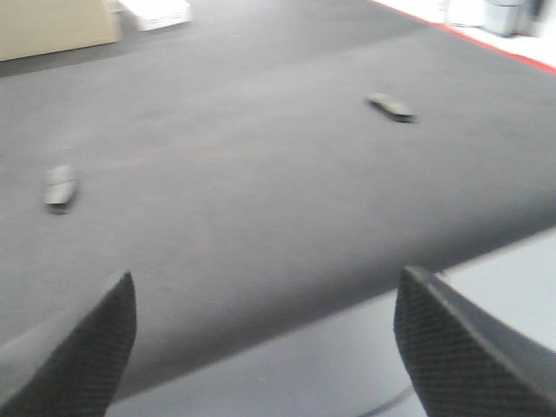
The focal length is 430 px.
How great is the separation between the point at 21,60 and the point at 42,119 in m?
0.40

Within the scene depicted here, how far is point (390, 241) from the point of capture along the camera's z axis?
0.52 m

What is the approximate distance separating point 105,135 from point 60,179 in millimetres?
154

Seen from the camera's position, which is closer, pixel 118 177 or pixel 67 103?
pixel 118 177

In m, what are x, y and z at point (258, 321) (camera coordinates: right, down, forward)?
(-0.010, 0.140, 0.456)

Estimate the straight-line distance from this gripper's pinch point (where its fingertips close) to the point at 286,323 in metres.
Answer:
0.36

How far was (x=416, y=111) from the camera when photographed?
2.423 feet

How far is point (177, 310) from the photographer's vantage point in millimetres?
455

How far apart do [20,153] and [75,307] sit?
75.1 cm

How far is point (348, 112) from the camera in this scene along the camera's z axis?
755 millimetres

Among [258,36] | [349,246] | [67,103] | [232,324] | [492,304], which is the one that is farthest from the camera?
[492,304]

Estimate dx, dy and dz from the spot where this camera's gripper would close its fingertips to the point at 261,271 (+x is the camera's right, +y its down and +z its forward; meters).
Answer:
(-0.008, 0.063, 0.365)

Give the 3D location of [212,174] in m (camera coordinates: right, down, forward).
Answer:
(-0.083, -0.023, 0.641)

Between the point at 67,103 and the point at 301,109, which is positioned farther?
the point at 67,103

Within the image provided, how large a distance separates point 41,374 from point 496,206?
0.60 meters

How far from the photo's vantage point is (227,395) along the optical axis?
1.21 metres

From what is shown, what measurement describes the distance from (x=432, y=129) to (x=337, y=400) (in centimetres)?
83.7

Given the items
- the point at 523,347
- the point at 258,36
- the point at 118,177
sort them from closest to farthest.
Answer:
the point at 523,347, the point at 118,177, the point at 258,36

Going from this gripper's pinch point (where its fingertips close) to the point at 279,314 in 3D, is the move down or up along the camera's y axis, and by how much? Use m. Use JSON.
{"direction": "down", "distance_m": 0.105}

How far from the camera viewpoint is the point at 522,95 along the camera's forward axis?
0.75 metres

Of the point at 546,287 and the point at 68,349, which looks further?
the point at 546,287

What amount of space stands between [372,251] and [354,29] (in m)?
0.77

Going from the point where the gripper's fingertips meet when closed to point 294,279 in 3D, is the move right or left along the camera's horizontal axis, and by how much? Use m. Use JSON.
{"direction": "right", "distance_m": 0.029}

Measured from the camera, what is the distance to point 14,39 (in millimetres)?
1106

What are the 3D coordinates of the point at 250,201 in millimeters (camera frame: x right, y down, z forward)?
(-23, 17, 581)

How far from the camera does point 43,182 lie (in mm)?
661

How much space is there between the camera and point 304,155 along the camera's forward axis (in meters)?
0.66
